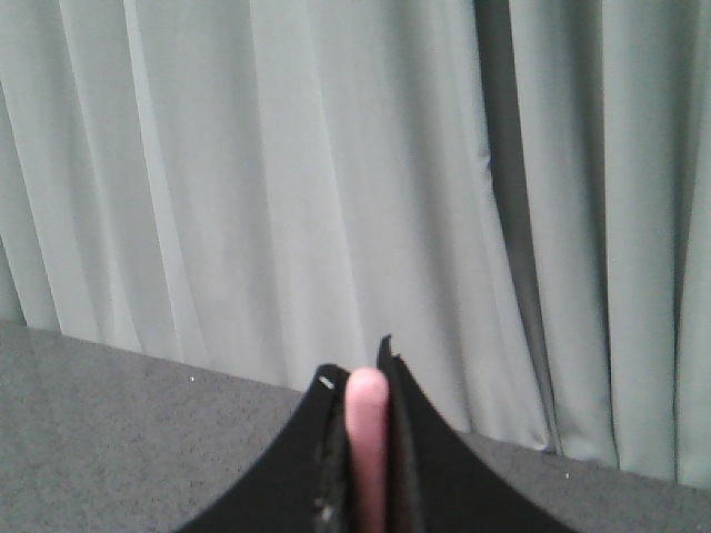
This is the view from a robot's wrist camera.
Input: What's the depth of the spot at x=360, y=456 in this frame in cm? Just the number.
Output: 9.9
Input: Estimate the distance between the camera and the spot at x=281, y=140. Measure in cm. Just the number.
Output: 62.7
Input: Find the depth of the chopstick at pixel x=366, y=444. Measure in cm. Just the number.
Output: 9.9
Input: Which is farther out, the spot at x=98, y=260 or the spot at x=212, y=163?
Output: spot at x=98, y=260
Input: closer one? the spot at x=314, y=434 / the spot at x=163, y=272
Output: spot at x=314, y=434
